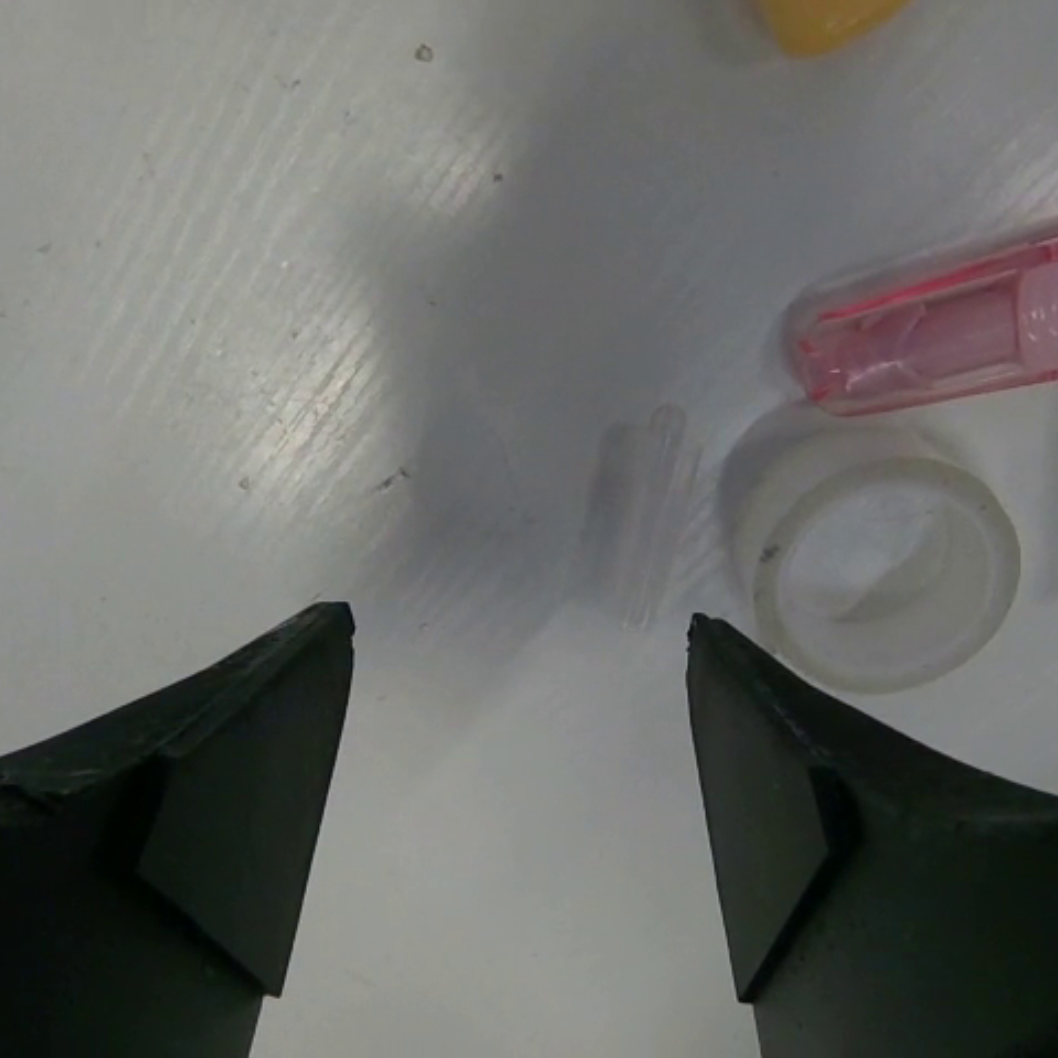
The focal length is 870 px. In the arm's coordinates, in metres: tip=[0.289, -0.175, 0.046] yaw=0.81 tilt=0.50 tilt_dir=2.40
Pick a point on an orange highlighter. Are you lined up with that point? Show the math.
Orange highlighter: at (801, 38)
Going straight down, the gripper lands at: (523, 554)
Error right in the picture: about 0.043 m
Error up in the picture: about 0.094 m
Picture right, in the arm's axes = (cos(yaw), sin(yaw)) = (cos(0.81), sin(0.81)) = (0.689, 0.724)
Picture up, in the arm's axes = (-sin(yaw), cos(yaw)) = (-0.724, 0.689)
Move = error right * picture right + error up * picture up = 0.043 * (0.689, 0.724) + 0.094 * (-0.724, 0.689) = (-0.038, 0.096) m
Goal = tip + move = (0.289, -0.175) + (-0.038, 0.096) = (0.251, -0.079) m
Distance to move = sqrt((-0.038)^2 + 0.096^2) = 0.103 m
Lined up (within 0.02 m)? 0.103 >= 0.02, so no
